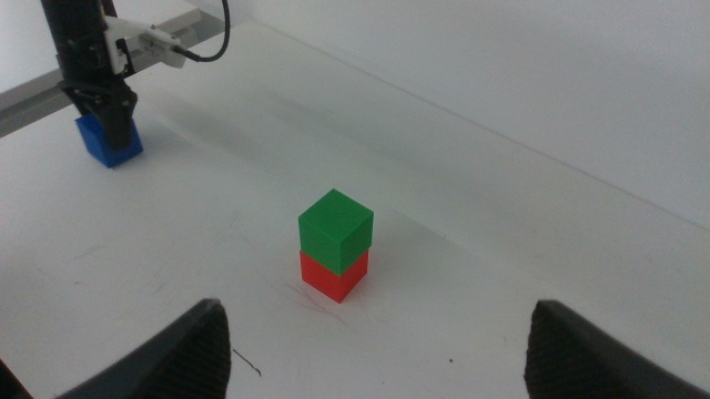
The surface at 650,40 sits 0.528m from the camera.
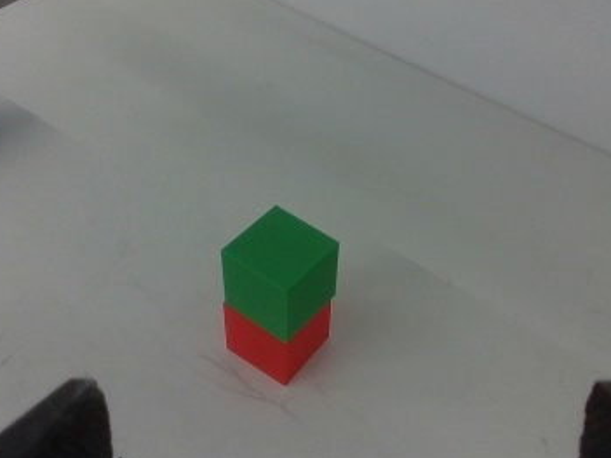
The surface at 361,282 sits 0.577m from the camera.
